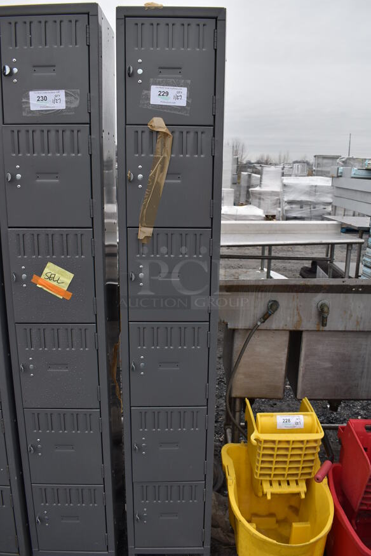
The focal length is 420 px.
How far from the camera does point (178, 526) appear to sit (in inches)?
84.2

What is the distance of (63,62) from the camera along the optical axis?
5.48ft

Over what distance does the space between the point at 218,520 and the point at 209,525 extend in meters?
0.31

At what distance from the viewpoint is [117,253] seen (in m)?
2.08

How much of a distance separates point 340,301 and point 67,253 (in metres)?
1.68

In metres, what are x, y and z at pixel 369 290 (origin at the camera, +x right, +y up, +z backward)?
(1.13, -0.07, -2.56)

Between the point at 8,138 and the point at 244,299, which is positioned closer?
the point at 8,138

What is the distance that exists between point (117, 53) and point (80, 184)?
1.78ft

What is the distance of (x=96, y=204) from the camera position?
1773mm

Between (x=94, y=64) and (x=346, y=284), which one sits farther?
(x=346, y=284)

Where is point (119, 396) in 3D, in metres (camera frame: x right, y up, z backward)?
(-0.35, -0.63, -2.21)

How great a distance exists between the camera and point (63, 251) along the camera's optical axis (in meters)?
1.83

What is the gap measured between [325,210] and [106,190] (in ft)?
24.0

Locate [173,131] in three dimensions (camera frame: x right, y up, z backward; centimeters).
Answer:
(-5, 61, -173)

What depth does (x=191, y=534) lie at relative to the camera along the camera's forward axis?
7.06 feet

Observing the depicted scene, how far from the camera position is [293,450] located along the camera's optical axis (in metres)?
2.09

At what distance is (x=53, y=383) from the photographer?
1.97 m

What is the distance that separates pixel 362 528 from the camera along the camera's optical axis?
87.7 inches

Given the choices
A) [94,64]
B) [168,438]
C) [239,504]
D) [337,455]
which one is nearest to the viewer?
[94,64]

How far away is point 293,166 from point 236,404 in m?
16.4

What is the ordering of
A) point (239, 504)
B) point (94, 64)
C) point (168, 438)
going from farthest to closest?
point (239, 504) > point (168, 438) > point (94, 64)

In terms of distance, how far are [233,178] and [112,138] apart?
418 inches

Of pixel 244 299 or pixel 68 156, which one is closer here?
pixel 68 156
